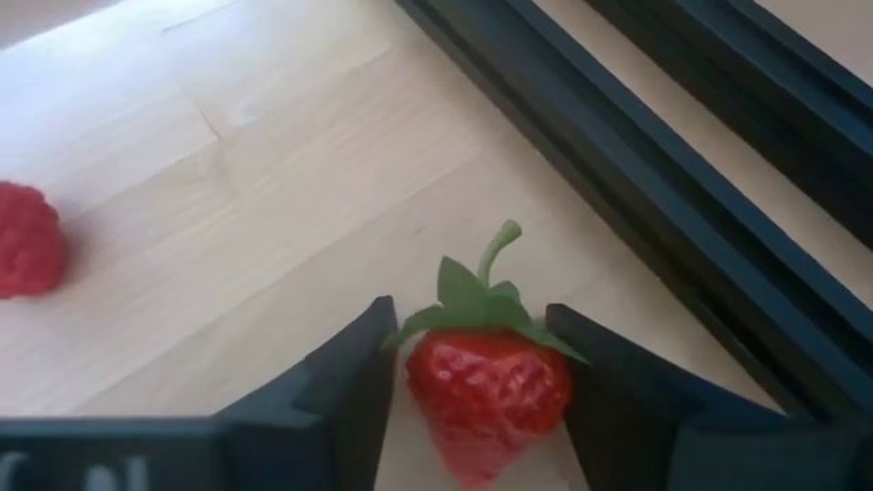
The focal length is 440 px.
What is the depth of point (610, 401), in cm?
7.0
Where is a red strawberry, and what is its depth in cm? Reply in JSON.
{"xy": [487, 389], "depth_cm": 8.5}
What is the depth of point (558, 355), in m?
0.090
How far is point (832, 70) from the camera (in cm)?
12.5
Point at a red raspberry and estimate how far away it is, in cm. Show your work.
Pixel: (22, 239)
Endpoints: (33, 187), (33, 295)
Size in the image = 295 - 187 = 108 px
True size ≈ 2.7 cm
Distance = focal length × true size / size in the image = 440 × 2.7 / 108 = 11.0 cm
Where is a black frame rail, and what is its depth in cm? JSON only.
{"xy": [641, 177], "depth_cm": 11.3}
